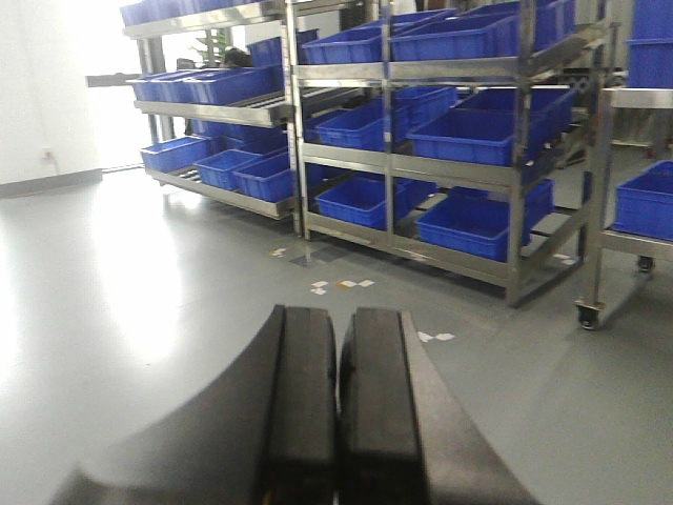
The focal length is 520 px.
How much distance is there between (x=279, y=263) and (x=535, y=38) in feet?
4.805

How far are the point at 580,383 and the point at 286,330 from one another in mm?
1686

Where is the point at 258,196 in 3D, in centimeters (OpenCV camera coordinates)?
(-37.5, -18.6, 291.0)

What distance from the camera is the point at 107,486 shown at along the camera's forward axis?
0.058m

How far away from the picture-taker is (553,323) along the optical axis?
1.876 m

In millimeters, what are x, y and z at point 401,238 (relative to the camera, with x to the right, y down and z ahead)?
(338, 40, 2315)

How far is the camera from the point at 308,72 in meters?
2.491

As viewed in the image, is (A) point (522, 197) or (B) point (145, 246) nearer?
(A) point (522, 197)

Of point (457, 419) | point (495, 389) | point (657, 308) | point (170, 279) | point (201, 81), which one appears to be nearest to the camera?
point (457, 419)

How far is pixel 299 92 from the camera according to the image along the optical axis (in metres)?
2.592

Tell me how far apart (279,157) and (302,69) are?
73.4cm

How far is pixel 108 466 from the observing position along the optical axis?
0.063 metres

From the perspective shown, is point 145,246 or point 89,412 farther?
point 145,246

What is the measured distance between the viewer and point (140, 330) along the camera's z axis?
1996 mm

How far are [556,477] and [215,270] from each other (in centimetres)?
171.9

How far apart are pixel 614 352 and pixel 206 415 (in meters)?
1.893

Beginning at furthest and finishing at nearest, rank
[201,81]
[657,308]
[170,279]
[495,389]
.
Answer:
1. [201,81]
2. [170,279]
3. [657,308]
4. [495,389]

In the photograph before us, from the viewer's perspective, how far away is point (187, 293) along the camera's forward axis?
2.290 metres

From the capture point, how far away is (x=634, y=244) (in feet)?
5.482

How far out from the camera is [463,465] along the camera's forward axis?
0.068m

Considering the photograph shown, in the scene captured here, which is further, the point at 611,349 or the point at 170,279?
the point at 170,279

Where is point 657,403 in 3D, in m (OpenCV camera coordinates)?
(0.913, 0.479, 1.440)

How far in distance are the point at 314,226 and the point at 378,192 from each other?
1.243 ft
